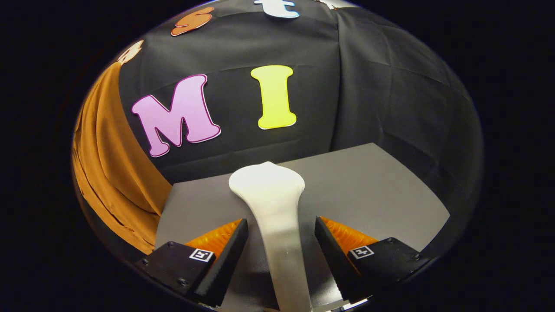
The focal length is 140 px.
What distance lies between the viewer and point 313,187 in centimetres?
23.1

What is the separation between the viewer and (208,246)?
0.082 m

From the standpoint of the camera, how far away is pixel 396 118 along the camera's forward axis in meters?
0.463

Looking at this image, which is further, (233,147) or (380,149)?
(233,147)

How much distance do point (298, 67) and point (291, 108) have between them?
23.5cm

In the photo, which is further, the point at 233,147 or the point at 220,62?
the point at 233,147

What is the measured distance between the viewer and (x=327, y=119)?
71.7 centimetres

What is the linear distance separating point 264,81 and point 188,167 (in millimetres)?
552

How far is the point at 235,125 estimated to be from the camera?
0.559 m

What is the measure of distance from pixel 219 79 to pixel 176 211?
523mm

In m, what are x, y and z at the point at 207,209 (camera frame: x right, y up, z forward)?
(-0.127, -0.095, 0.210)

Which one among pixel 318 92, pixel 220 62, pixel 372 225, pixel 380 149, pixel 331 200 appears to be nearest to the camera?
pixel 372 225

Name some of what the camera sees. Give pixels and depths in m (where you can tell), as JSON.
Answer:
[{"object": "black cloth wall", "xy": [390, 86]}, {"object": "grey worktop", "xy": [381, 190], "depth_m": 0.196}]

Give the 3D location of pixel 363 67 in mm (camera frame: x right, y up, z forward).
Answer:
(412, 545, 461)

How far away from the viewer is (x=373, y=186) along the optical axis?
20.8 cm

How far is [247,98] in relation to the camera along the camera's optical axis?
0.514 meters

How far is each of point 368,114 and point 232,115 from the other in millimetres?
648

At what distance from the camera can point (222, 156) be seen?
0.612 m
